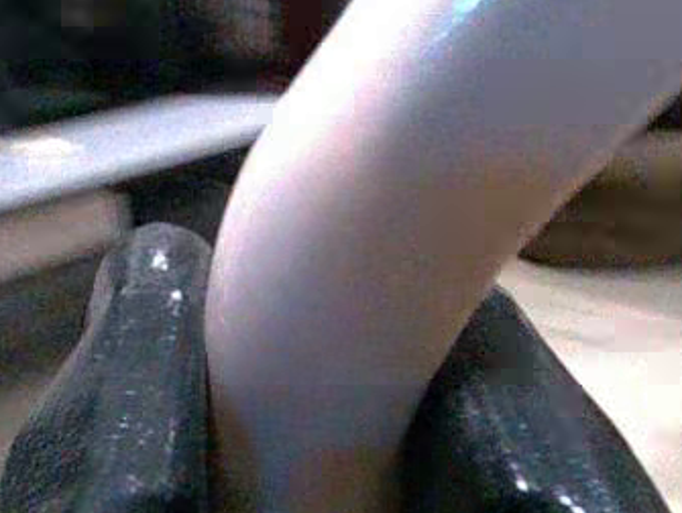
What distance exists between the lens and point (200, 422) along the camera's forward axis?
0.065 metres

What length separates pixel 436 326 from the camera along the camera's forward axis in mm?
65

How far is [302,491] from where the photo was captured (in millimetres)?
71

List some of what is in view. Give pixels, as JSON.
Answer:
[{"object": "curved white handle", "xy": [430, 139]}]

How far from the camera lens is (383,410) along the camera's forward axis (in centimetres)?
6.7

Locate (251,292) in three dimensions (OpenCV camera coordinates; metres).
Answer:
(-0.007, 0.003, 0.066)

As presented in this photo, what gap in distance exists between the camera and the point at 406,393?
6.7 cm

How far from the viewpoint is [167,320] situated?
72 millimetres

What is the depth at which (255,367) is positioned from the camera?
0.219ft

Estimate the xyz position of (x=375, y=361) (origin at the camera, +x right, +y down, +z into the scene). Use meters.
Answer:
(0.002, 0.008, 0.065)

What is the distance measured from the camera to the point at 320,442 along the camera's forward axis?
0.068m

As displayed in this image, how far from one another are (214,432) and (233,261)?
0.014 meters
